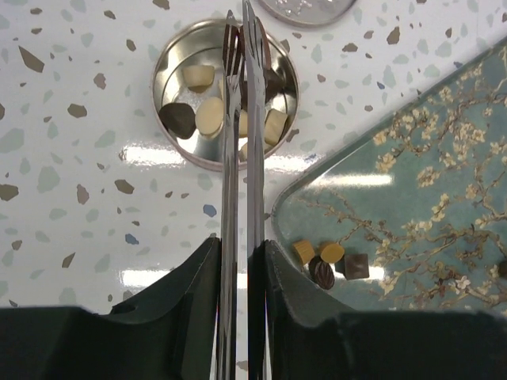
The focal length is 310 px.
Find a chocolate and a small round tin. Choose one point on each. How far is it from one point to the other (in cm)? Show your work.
Chocolate: pixel (356, 263), depth ~ 32.9 cm
Small round tin: pixel (198, 45), depth ~ 30.1 cm
Gap across the image ~ 27.4 cm
Depth gap = 32.9 - 30.1 = 2.8 cm
Total distance = sqrt(gap across the image**2 + depth gap**2) = sqrt(27.4**2 + 2.8**2) = 27.5 cm
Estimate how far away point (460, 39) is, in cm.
37.8
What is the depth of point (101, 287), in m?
0.32
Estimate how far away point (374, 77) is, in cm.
36.1
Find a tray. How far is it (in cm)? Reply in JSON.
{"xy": [413, 195], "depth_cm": 35.7}
